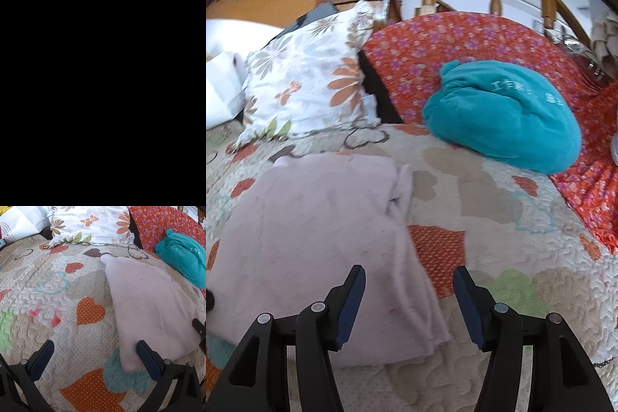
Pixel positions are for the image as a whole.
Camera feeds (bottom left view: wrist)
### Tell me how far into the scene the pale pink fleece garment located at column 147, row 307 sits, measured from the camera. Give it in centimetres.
13.5

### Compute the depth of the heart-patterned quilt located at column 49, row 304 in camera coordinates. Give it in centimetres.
17.2

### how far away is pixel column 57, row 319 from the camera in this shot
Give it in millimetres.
153

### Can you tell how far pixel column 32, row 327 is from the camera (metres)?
0.135

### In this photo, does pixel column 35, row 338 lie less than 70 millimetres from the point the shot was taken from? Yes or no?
No

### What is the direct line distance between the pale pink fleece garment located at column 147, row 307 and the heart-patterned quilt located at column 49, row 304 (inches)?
7.0

